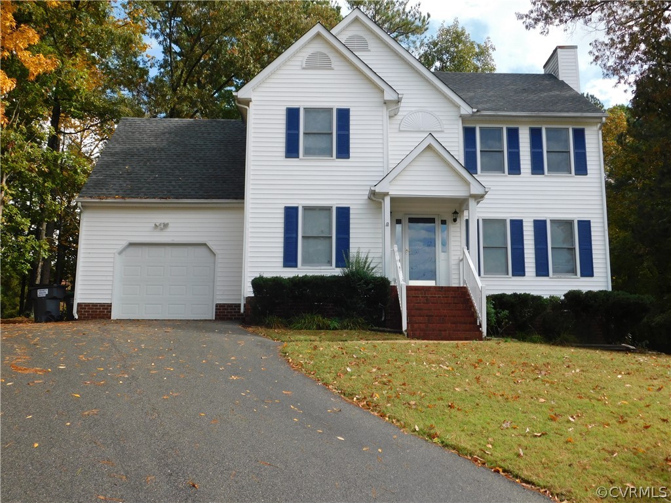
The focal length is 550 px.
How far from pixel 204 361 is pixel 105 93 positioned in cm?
2140

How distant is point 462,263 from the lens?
14664mm

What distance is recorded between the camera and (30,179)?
17484mm

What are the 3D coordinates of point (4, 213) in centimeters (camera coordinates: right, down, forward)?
(-1029, -119, 1697)

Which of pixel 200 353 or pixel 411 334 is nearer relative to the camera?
pixel 200 353

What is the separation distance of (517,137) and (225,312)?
992cm

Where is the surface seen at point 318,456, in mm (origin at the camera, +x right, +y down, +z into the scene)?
(-161, 1973, 5254)

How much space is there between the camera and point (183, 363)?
871 centimetres

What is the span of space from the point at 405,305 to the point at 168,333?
17.4 ft

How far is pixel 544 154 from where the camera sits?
16.0m

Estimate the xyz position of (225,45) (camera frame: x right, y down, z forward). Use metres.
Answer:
(-5.54, -10.34, 27.36)

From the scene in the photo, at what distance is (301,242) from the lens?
14.5 m

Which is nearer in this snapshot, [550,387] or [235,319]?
[550,387]

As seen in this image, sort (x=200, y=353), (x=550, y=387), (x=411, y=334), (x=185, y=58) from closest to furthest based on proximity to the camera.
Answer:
1. (x=550, y=387)
2. (x=200, y=353)
3. (x=411, y=334)
4. (x=185, y=58)

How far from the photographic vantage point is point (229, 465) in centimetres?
491

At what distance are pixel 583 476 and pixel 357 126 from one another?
11485 mm

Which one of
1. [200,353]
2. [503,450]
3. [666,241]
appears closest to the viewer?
[503,450]

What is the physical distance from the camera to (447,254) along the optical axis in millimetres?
15102

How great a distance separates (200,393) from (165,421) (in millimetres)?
1110

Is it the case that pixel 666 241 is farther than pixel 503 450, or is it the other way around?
pixel 666 241

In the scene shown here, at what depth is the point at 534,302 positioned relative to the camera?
13.8 meters

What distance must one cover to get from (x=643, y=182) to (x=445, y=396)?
65.4 feet

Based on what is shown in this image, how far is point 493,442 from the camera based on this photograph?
577 cm
